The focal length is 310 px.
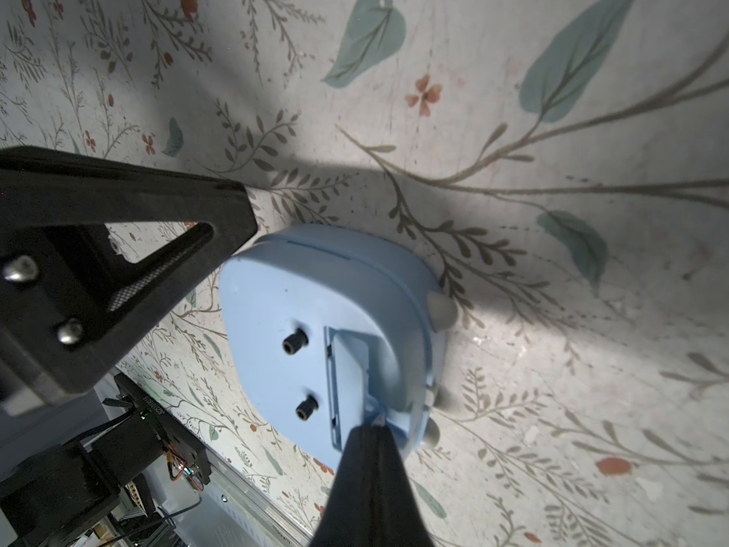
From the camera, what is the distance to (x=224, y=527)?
0.46 m

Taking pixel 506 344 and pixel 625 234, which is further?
pixel 506 344

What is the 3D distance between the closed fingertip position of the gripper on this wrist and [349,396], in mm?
16

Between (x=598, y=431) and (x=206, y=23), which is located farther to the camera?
(x=206, y=23)

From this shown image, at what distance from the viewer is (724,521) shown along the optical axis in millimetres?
95

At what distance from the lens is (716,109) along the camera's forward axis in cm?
6.4

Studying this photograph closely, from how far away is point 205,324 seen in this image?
246mm

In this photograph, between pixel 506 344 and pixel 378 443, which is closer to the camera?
pixel 378 443

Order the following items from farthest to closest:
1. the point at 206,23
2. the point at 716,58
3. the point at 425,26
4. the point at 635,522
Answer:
the point at 206,23, the point at 635,522, the point at 425,26, the point at 716,58

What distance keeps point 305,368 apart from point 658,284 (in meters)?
0.11

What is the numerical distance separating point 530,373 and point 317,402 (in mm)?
81

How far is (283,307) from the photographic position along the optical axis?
0.11 metres

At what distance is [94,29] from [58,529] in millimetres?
425

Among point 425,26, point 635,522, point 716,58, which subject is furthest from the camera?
point 635,522

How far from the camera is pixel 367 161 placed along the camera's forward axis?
0.12m

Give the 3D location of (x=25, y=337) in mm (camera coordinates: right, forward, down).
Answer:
(-93, 87, 16)

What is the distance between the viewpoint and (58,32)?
20.2 centimetres

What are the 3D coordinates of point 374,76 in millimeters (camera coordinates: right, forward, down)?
(4, 102, -62)

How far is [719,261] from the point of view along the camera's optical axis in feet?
0.24

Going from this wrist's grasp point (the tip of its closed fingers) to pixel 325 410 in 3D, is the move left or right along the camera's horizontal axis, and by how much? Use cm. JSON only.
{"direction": "left", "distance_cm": 1.8}

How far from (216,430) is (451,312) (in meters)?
0.32

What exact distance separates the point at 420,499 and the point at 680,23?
0.693ft

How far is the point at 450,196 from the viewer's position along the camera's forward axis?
10.4 cm

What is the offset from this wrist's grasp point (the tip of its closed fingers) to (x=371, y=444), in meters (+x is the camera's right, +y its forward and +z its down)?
(-0.002, -0.013, -0.006)

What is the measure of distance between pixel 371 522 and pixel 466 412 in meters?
0.09

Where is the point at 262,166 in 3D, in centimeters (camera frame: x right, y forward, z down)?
(-4.8, 14.7, -4.7)

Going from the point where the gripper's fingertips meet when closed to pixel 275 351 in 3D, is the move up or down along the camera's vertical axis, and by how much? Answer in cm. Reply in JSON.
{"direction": "up", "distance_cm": 2.0}
